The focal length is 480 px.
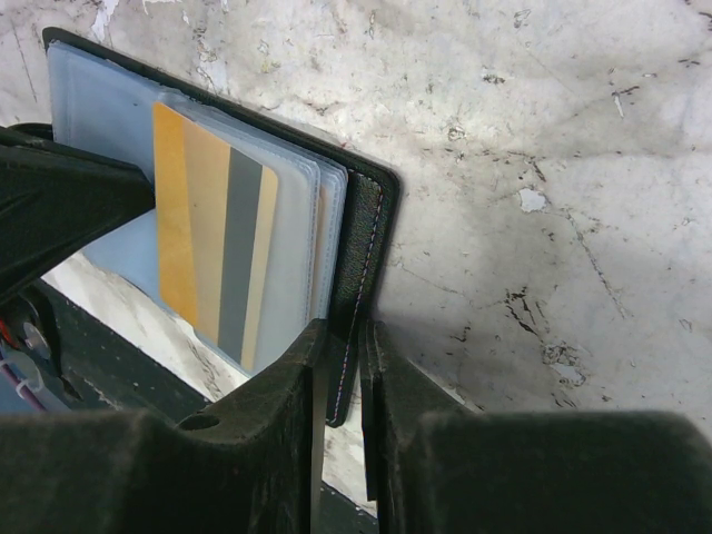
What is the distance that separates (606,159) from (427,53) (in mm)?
45

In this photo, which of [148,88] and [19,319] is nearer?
[148,88]

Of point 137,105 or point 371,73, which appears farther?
point 137,105

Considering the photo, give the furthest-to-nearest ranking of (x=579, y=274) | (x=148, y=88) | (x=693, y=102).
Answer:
(x=148, y=88), (x=579, y=274), (x=693, y=102)

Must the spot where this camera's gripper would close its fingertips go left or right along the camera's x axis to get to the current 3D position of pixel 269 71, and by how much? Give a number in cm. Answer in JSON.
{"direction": "left", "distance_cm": 2.1}

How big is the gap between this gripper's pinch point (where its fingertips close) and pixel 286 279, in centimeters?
2.4

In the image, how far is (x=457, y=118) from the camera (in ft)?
0.359

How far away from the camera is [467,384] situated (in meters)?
0.140

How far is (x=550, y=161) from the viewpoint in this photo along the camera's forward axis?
3.99 inches

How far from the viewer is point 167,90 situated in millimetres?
157

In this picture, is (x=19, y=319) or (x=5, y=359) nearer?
(x=19, y=319)

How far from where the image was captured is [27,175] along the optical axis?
14.9 cm

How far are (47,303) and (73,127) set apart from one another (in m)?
0.177

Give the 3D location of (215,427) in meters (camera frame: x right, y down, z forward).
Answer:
(-0.020, 0.023, 0.070)

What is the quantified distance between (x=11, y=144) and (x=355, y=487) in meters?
0.175

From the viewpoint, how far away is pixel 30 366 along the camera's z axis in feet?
1.305

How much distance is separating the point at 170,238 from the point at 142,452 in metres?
0.156

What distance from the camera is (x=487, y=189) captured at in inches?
4.41

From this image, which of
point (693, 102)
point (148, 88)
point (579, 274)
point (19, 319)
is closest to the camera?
point (693, 102)

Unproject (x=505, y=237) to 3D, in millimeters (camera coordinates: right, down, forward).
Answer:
(36, -7, 114)

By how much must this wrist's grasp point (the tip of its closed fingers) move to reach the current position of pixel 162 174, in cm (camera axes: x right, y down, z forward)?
(-6.2, -5.1, 1.5)

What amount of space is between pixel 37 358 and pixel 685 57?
418 mm

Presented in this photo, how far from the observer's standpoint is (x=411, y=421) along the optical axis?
0.238ft

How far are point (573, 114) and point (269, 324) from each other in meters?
0.111

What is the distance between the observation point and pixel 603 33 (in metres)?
0.087

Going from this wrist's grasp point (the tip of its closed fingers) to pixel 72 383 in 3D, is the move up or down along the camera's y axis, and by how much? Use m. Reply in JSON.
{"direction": "down", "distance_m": 0.064}

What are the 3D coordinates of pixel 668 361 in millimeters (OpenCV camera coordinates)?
(69, 21, 104)
